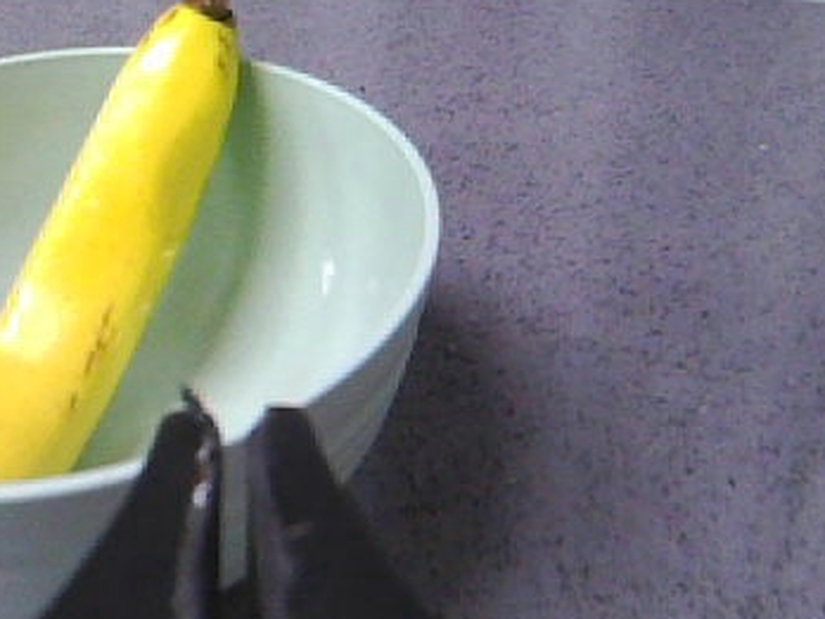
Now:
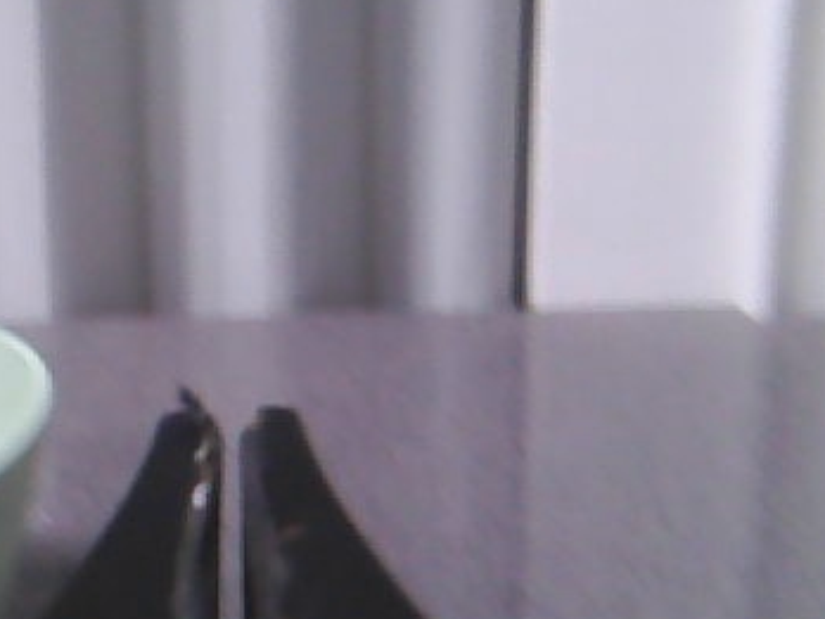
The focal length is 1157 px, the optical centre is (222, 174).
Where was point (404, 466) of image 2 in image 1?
[774, 209]
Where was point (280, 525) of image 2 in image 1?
on the gripper
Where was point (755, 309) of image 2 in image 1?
out of view
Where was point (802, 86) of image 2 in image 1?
out of view
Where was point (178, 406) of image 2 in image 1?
on the gripper
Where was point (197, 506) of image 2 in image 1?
on the gripper
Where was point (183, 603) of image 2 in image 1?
on the gripper
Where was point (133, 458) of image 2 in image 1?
[482, 176]
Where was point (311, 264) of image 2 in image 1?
out of view
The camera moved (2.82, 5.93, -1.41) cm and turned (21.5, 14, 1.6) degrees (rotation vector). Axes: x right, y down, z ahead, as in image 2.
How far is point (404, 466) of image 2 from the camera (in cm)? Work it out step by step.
Match in image 1: (774, 209)
Lens distortion: small
Without the rotation = (774, 209) rotated by (-21.5, -14, -1.6) degrees = (491, 638)
Parallax in y = 638 - 466 = 172 px
Pixels from centre = 638 - 174 = 464 px
Depth = (focal length · move down - pixels from centre · move ahead) / parallax = (1157 · 5.93 - 464 · (-1.41)) / 172 = (6861.01 - (-654.24)) / 172 = 7515.25 / 172 = 43.7 cm
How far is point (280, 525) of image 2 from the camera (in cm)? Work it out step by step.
Match in image 1: it moves with the camera, so can't triangulate
Estimated depth ≈ 9.0 cm
